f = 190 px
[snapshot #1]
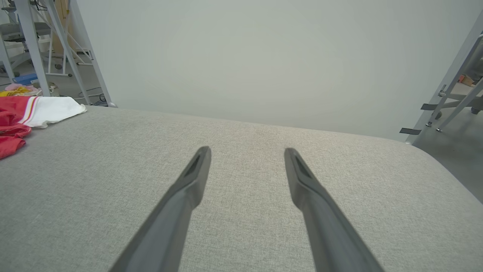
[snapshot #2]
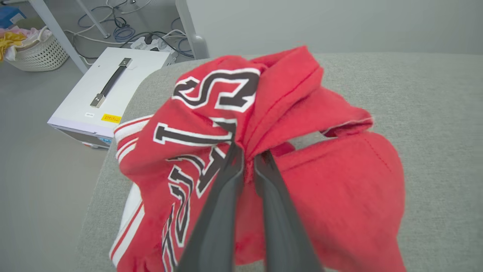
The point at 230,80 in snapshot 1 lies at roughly 644 mm from the camera.
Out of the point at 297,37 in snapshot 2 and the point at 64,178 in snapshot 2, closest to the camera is the point at 297,37 in snapshot 2.
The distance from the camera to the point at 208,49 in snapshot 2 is 570 mm.
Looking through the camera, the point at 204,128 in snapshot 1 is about 420 mm away.
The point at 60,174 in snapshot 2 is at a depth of 620 mm.
